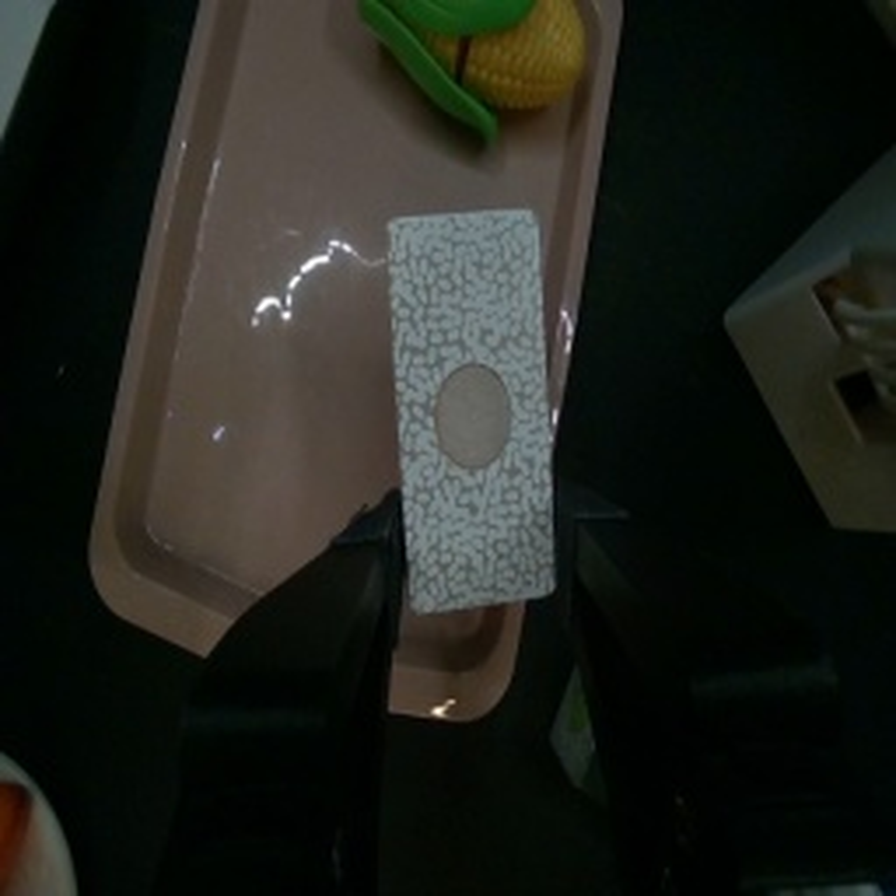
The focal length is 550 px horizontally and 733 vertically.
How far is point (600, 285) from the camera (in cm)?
21.7
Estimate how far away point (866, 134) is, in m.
0.222
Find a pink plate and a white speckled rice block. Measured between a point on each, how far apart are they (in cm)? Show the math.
Pink plate: pixel (250, 425), depth ~ 20.9 cm
White speckled rice block: pixel (467, 404), depth ~ 12.6 cm
Offset in the image plane ~ 7.9 cm
Depth offset = 20.9 - 12.6 = 8.3 cm
Distance = sqrt(offset in the image plane**2 + depth offset**2) = sqrt(7.9**2 + 8.3**2) = 11.5 cm
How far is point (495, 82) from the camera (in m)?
0.205
